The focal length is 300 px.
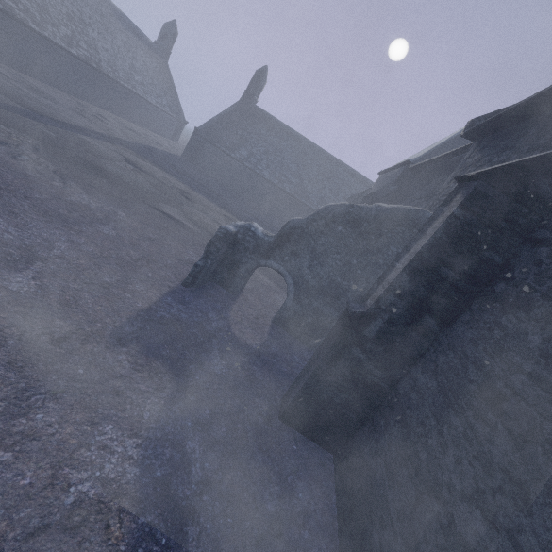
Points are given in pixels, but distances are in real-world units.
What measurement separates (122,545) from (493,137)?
373 inches

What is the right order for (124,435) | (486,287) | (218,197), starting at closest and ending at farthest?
(124,435), (486,287), (218,197)

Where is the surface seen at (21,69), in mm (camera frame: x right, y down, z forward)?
(-17732, -14392, 20701)

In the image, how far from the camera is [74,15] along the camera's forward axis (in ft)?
79.4

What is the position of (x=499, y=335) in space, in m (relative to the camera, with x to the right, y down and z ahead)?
(2.55, 0.68, 3.47)

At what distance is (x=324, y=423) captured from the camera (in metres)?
5.11

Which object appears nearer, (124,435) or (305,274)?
(124,435)

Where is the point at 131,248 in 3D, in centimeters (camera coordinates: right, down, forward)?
(-361, -69, 752)

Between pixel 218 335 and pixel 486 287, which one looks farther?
pixel 218 335

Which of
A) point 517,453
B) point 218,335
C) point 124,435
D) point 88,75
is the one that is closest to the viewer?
point 517,453

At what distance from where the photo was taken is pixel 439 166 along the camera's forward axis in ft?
38.8

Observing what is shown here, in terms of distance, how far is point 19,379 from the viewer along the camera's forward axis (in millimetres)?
3365

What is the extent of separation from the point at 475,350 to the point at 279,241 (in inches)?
208

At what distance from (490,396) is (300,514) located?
273cm

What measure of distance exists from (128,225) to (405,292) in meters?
7.58

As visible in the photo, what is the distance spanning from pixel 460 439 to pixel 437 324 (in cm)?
171

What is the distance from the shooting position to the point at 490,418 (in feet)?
9.80

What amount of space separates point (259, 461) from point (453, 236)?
4.11 metres

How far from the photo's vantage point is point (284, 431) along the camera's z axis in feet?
16.5

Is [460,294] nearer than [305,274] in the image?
Yes

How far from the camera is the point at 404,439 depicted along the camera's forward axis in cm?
389

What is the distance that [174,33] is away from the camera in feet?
128

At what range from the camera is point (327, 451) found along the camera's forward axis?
5218 millimetres
